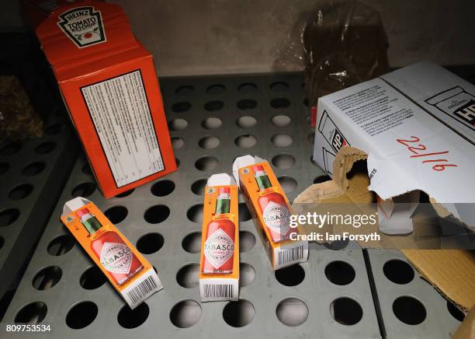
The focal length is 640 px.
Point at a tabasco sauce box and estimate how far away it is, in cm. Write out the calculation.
Pixel: (220, 240)
Edges: (218, 299), (221, 173)
Span in the image = sqrt((221 - 218)**2 + (299 - 173)**2) = 126 px
True span ~ 14.4 cm
Distance = focal length * true span / span in the image = 640 * 14.4 / 126 = 73.1 cm
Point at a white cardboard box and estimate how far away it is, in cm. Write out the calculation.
Pixel: (407, 137)
Edges: (327, 95), (472, 171)
Span in the image = sqrt((472 - 327)**2 + (171 - 95)**2) = 164 px
True span ~ 19.0 cm
Distance = focal length * true span / span in the image = 640 * 19.0 / 164 = 74.1 cm
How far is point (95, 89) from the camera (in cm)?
75.3
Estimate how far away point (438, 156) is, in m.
0.706
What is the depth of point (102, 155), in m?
0.811
